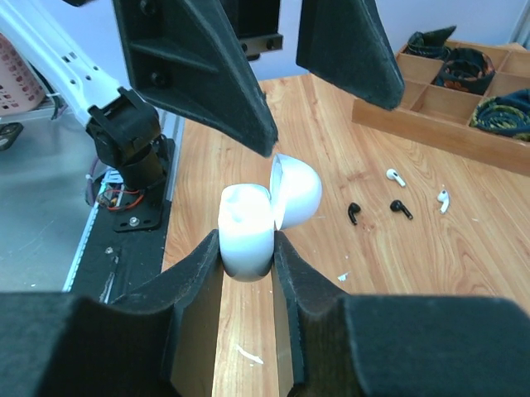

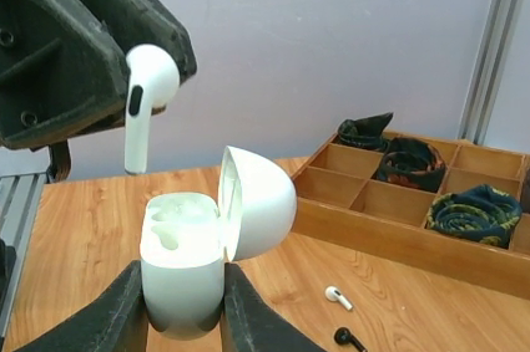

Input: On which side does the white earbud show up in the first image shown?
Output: right
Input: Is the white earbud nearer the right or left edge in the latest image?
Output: left
